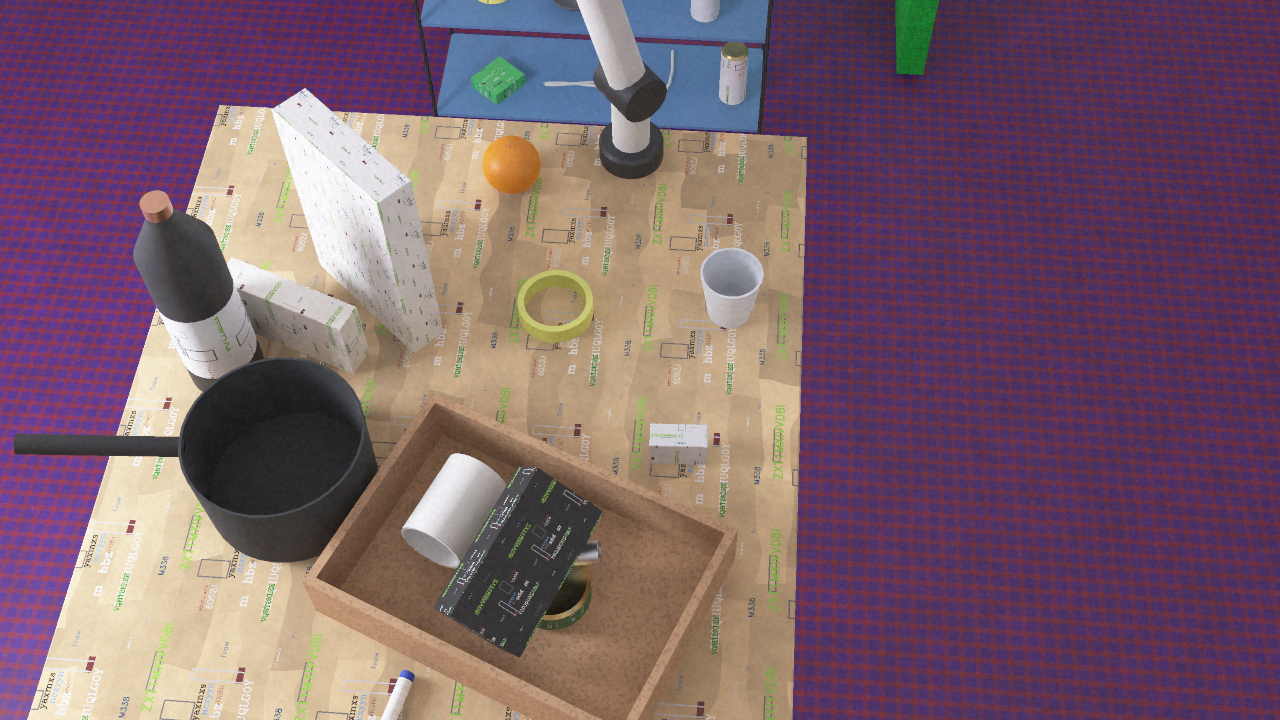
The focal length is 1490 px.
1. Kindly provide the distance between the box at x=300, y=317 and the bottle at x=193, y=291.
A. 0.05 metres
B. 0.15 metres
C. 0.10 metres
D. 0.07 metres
B.
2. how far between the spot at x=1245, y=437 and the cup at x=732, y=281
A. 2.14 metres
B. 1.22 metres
B.
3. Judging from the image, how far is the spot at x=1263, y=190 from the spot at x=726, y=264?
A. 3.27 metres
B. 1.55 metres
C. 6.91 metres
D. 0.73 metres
B.
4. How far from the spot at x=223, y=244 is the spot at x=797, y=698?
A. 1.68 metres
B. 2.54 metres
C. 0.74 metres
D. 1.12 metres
D.
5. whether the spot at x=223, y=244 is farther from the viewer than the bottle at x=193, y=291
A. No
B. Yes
B.
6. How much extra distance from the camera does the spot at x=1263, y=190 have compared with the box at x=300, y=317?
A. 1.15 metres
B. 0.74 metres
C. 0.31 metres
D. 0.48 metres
A.
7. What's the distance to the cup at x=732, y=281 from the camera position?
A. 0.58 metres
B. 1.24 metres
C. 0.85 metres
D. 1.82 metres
D.
